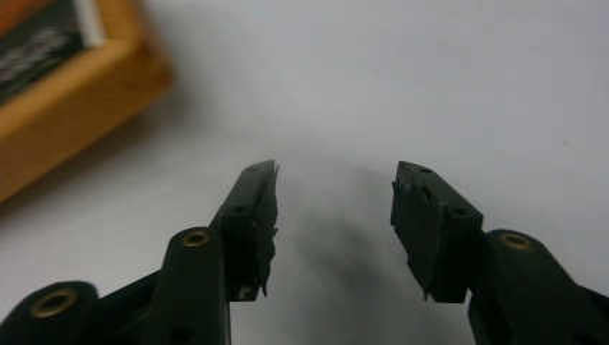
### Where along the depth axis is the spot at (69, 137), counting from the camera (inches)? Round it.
4 inches

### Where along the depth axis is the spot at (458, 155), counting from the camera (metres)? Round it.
0.14 metres

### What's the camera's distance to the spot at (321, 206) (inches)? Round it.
5 inches

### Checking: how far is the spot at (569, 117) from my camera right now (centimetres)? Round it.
15 centimetres

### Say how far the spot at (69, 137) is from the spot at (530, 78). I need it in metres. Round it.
0.21 metres

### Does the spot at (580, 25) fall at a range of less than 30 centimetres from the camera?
yep

